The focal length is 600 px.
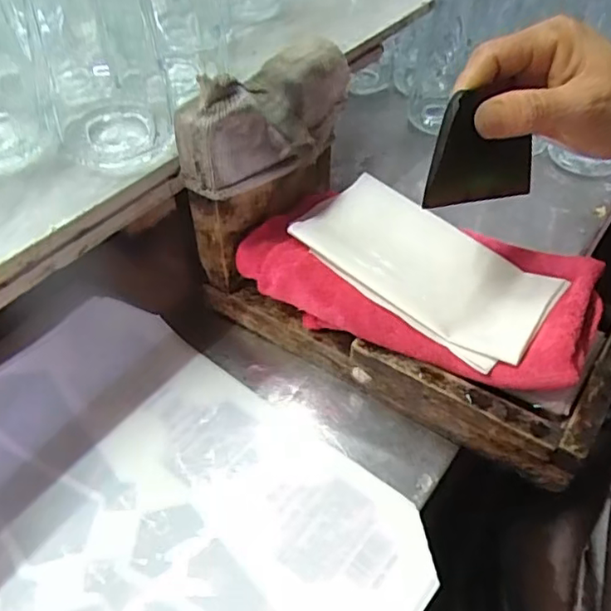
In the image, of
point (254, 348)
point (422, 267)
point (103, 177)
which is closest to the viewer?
point (103, 177)

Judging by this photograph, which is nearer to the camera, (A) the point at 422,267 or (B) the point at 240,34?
(A) the point at 422,267

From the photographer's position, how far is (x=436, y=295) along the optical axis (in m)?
0.354

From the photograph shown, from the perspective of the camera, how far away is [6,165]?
31.3cm

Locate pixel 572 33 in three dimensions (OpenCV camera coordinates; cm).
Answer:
(13.9, -14.1, 31.2)

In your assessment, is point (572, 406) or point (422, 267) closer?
point (572, 406)

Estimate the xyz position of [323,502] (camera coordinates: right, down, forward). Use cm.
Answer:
(0.9, 10.4, 31.6)

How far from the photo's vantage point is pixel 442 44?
22.84 inches

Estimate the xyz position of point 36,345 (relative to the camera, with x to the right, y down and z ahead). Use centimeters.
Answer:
(-16.1, 2.4, 36.1)

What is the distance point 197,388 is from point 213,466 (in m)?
0.052

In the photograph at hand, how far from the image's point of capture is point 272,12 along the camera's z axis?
1.549 feet

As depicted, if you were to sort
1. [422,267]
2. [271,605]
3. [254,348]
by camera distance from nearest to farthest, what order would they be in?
[271,605] → [422,267] → [254,348]

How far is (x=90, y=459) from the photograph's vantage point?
1.088ft

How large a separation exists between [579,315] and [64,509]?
29.0 centimetres

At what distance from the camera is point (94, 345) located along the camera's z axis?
37.5 centimetres

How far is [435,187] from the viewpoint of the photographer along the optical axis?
0.312 metres

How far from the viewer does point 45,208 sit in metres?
0.302

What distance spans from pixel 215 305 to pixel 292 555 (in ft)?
0.568

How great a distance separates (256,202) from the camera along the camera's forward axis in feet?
1.232

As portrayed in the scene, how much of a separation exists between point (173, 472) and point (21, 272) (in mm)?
132

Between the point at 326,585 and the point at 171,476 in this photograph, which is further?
the point at 171,476

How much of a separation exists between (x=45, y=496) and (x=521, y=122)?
31.3 cm

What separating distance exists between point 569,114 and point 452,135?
2.32 inches
